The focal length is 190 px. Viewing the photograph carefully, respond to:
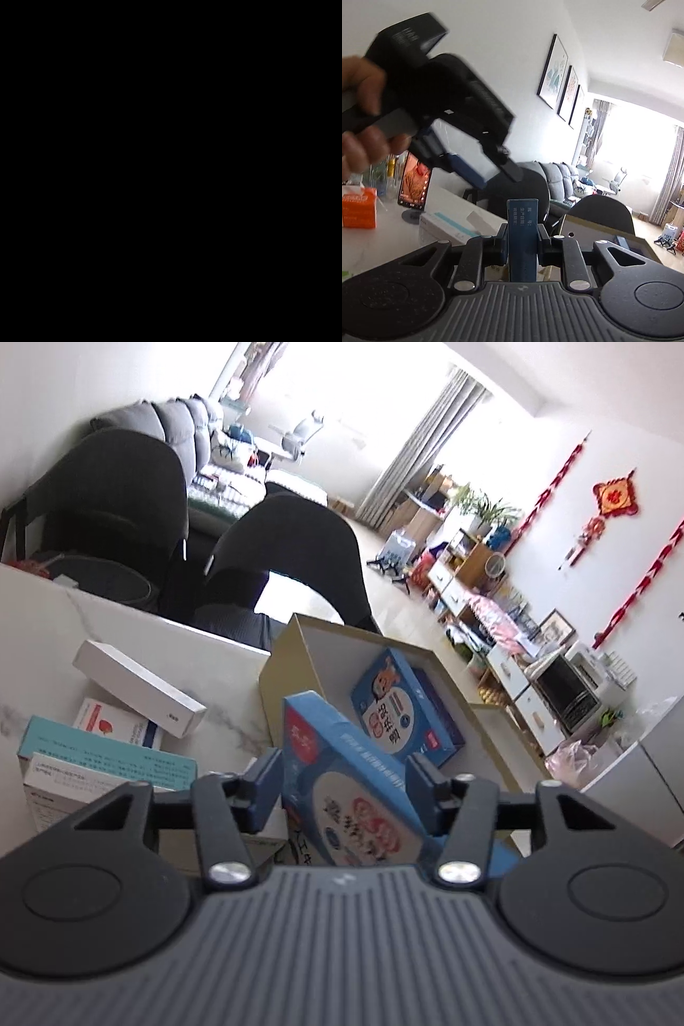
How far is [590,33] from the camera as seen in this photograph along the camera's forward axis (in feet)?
6.47

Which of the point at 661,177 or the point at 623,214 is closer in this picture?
the point at 623,214

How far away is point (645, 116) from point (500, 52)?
4.25 m

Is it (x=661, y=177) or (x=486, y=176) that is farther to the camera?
(x=661, y=177)

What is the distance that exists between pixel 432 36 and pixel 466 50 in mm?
865

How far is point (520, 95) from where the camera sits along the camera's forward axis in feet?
4.76

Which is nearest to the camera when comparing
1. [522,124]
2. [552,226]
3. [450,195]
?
[450,195]

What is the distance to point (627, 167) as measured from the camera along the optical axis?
13.520ft

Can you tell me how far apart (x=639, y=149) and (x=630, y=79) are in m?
1.87

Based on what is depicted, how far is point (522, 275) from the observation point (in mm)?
109

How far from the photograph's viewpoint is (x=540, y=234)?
0.384 feet

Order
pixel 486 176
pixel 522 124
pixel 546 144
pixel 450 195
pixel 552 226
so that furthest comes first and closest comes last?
pixel 546 144
pixel 522 124
pixel 486 176
pixel 552 226
pixel 450 195

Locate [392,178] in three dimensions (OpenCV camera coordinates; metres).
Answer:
(-0.404, 0.021, 0.573)

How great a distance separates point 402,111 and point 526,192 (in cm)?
117.5

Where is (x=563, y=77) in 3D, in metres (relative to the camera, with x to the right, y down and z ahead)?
(0.567, -1.090, 2.052)

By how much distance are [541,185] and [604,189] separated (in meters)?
3.04

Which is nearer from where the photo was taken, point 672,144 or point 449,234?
point 449,234

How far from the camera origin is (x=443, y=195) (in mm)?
732

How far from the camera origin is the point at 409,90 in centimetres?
14.6

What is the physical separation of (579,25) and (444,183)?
7.884ft

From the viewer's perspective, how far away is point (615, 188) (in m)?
3.87

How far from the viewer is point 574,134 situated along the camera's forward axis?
3412mm

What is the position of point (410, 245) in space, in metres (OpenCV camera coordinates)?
(-0.235, 0.165, 0.382)
